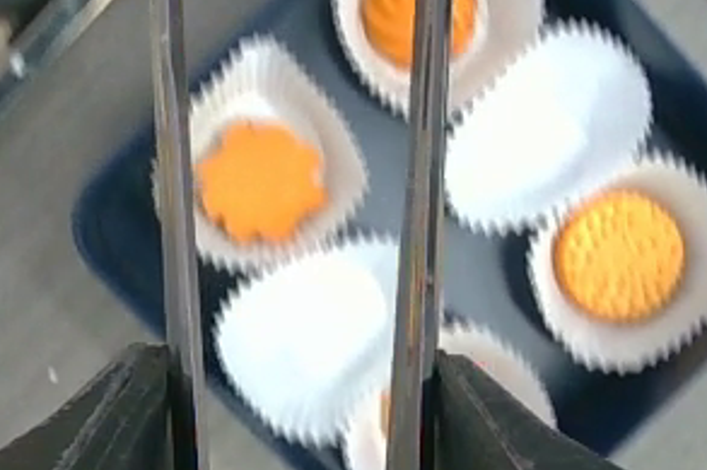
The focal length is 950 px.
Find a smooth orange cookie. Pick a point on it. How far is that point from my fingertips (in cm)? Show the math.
Where the fingertips would meet: pixel (299, 367), depth ~ 14.9 cm
Smooth orange cookie: pixel (621, 256), depth ~ 35.0 cm
Forward = object depth - fingertip depth = 35.0 - 14.9 = 20.1 cm
Right of the fingertips ~ 11.4 cm
Down from the fingertips ~ -1.6 cm
Total distance = sqrt(forward**2 + right**2 + down**2) = sqrt(20.1**2 + 11.4**2 + (-1.6)**2) = 23.2 cm
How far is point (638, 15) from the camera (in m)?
0.303
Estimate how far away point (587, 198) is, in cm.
34.3
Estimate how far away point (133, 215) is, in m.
0.347
